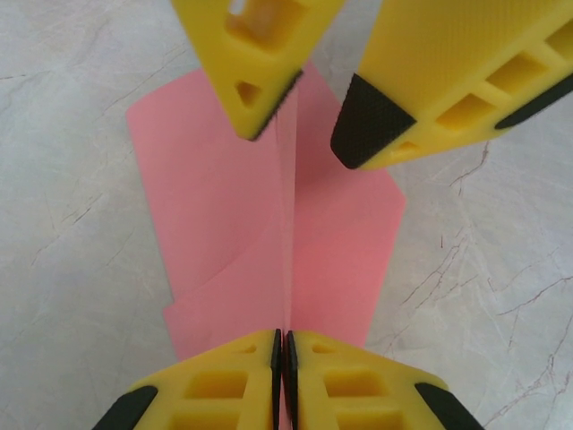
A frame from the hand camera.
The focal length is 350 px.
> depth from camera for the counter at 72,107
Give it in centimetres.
18.3 cm
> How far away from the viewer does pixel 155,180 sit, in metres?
0.157 m
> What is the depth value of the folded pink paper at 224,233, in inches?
5.6 in
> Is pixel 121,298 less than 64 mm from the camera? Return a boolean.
false
